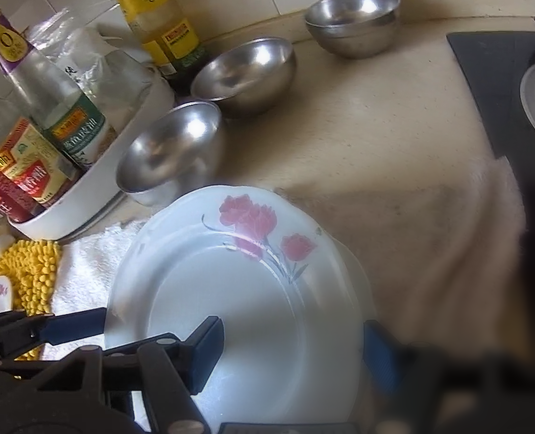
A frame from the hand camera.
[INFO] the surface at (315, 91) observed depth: 357mm
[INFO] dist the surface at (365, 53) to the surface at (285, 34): 143mm
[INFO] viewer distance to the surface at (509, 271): 162mm
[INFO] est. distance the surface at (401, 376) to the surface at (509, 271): 124mm
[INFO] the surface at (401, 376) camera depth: 86mm
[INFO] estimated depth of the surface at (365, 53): 349mm
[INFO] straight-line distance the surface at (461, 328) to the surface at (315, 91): 280mm
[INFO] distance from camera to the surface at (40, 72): 283mm
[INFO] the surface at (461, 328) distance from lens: 162mm
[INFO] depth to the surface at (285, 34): 440mm
